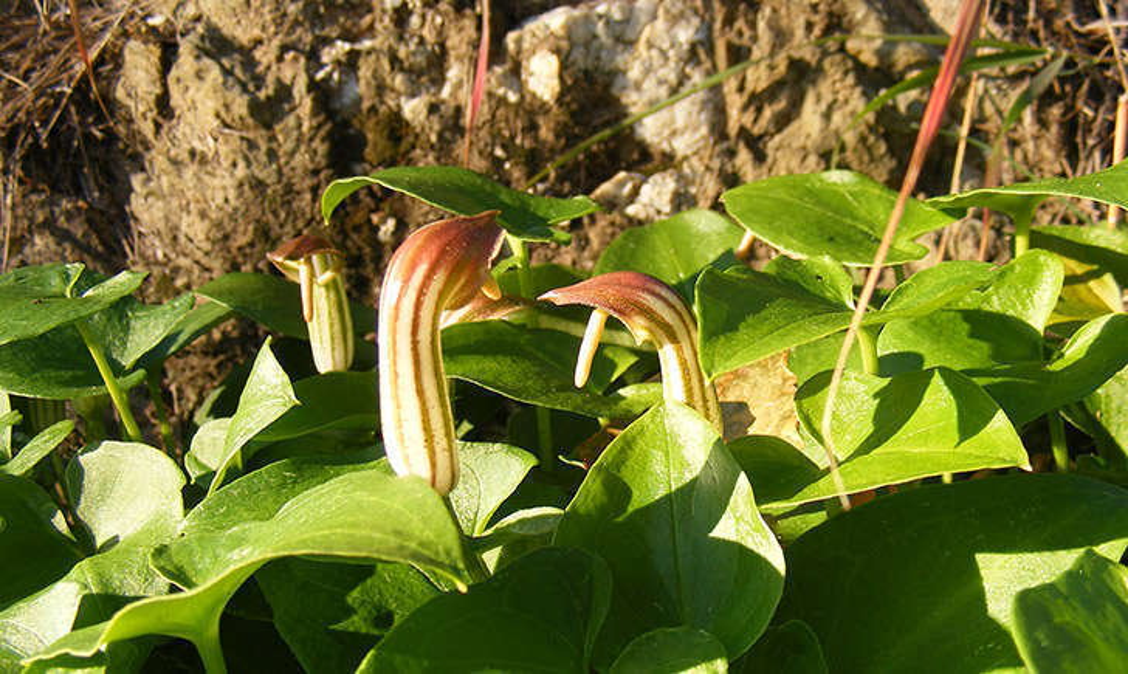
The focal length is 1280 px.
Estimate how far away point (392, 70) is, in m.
0.362
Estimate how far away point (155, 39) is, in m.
0.361
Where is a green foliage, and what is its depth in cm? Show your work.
Position in the image: (470, 200)
Edges: (333, 182), (597, 209)
Apparent size = √((597 − 333)² + (209 − 182)²) = 265 px
Actual size ≈ 5.8 cm
Depth = focal length × actual size / apparent size = 1280 × 5.8 / 265 = 28.0 cm
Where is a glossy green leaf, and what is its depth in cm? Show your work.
Position in the image: (803, 312)
Edges: (701, 327), (989, 278)
Apparent size = √((989 − 701)² + (327 − 278)²) = 292 px
Actual size ≈ 4.9 cm
Depth = focal length × actual size / apparent size = 1280 × 4.9 / 292 = 21.5 cm
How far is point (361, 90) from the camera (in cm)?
36.2
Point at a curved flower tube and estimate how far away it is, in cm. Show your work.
Position in the image: (417, 344)
Edges: (402, 474), (448, 220)
Apparent size = √((448 − 402)² + (474 − 220)²) = 258 px
Actual size ≈ 3.8 cm
Depth = focal length × actual size / apparent size = 1280 × 3.8 / 258 = 18.9 cm
